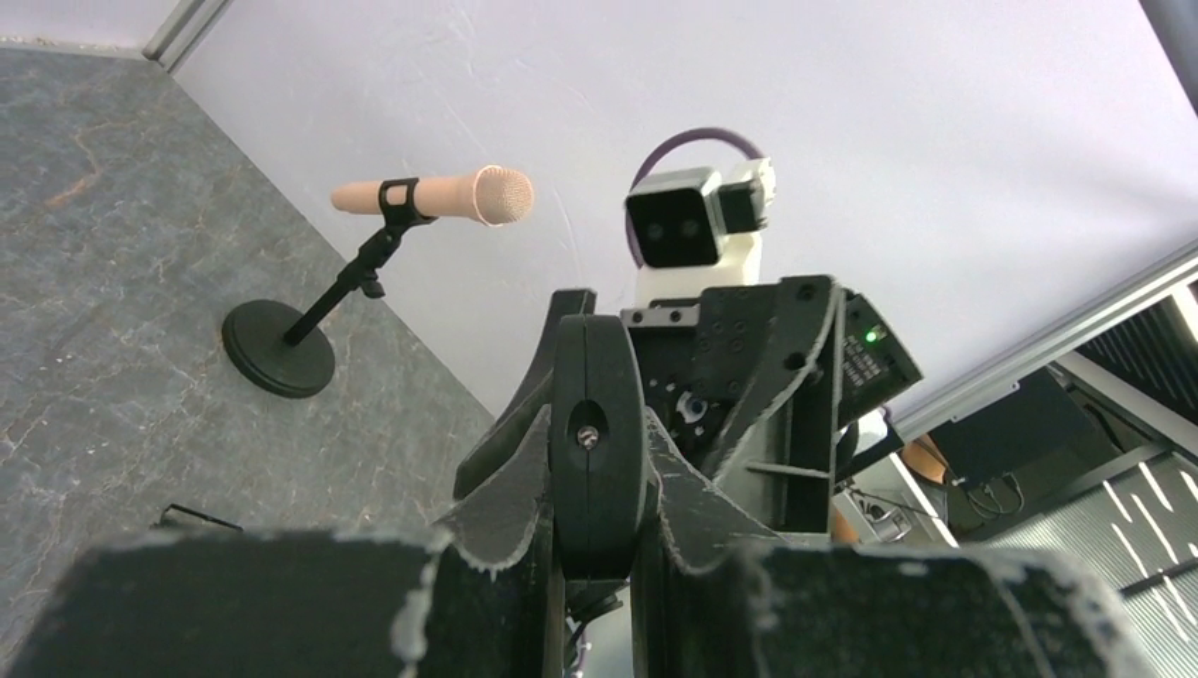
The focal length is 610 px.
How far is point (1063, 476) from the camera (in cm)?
415.3
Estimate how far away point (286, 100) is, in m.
0.796
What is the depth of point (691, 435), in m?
0.249
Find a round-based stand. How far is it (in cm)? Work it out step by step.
Location: (284, 367)
Endpoints: (235, 309), (321, 389)
Size in the image = sqrt((321 - 235)**2 + (389 - 309)**2) = 117 px
Real size ~ 11.2 cm
Depth = focal length * real size / size in the image = 610 * 11.2 / 117 = 58.4 cm
